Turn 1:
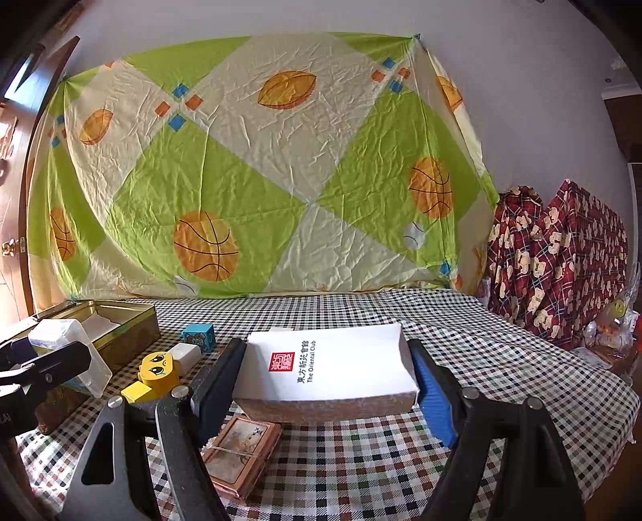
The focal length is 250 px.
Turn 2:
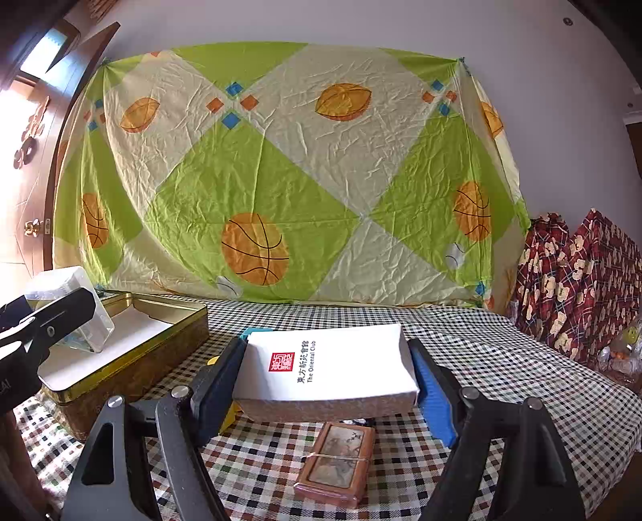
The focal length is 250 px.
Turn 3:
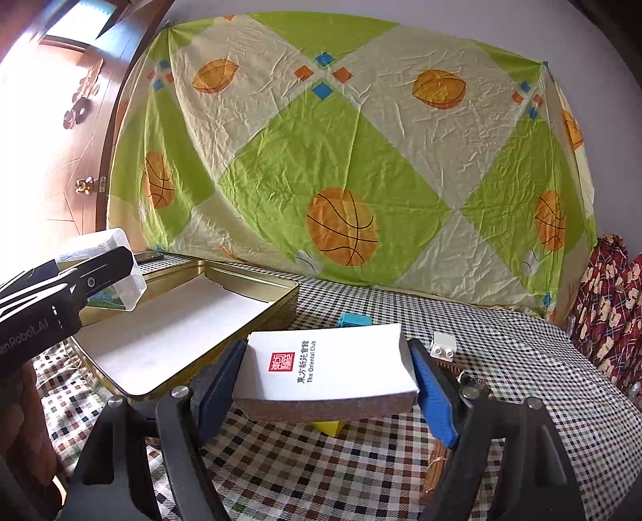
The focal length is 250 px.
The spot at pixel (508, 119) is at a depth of 0.385 m.
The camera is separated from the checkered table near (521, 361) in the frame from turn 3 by 0.281 m.
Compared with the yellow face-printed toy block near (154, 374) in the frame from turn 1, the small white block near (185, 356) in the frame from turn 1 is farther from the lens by 0.064 m.
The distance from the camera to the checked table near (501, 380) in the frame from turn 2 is 0.239 m.
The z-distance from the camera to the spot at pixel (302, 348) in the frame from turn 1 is 0.107 m.
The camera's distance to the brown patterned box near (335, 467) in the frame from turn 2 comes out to 0.126 m.
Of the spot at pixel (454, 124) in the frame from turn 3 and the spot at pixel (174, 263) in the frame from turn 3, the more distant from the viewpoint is the spot at pixel (174, 263) in the frame from turn 3.
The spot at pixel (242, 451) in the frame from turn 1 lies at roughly 0.130 m from the camera.
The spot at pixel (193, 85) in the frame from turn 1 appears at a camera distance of 0.409 m.
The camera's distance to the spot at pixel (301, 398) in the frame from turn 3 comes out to 0.085 m.
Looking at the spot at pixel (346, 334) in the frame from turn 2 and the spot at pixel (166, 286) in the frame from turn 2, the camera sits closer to the spot at pixel (346, 334) in the frame from turn 2.
